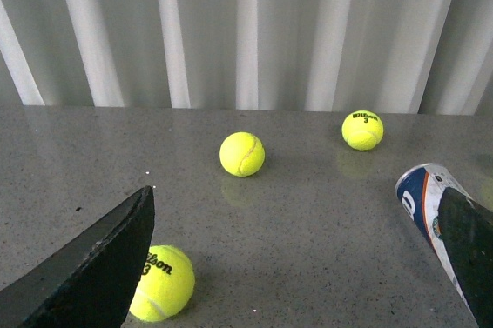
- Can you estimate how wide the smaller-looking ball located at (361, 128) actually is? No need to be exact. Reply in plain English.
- Probably around 7 cm.
